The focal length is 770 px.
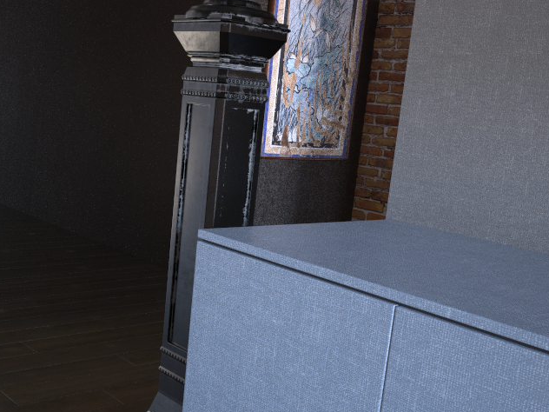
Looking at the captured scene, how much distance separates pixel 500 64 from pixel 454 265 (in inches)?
94.9

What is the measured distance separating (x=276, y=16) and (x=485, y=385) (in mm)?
3525

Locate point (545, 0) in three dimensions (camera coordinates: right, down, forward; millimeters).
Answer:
(1148, -871, 3451)

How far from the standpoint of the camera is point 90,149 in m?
5.42

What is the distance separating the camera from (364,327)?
1208mm

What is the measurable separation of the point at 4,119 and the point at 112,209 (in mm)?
1831

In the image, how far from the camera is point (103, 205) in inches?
209

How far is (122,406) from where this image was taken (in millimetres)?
2638

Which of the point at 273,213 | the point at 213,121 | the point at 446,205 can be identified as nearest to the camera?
the point at 213,121

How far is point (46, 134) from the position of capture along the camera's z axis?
5.89 m

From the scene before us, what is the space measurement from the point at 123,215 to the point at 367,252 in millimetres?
3870

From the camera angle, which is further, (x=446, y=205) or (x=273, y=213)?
(x=273, y=213)

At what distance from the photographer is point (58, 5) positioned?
5.69 m

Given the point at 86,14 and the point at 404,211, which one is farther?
the point at 86,14

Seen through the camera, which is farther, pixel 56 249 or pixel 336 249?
pixel 56 249

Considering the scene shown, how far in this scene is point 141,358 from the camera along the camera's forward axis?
10.3 feet

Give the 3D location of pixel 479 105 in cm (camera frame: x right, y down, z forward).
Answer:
(94, -46, 368)

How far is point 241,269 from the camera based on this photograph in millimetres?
1416

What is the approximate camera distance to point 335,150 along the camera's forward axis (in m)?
4.86

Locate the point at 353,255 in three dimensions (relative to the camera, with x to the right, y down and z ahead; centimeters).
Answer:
(14, 9, 141)

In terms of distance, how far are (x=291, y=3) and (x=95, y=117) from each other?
1.72m

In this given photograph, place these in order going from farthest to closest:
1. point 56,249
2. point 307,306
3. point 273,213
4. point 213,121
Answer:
point 56,249 > point 273,213 > point 213,121 > point 307,306

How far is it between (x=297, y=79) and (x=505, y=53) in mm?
1297
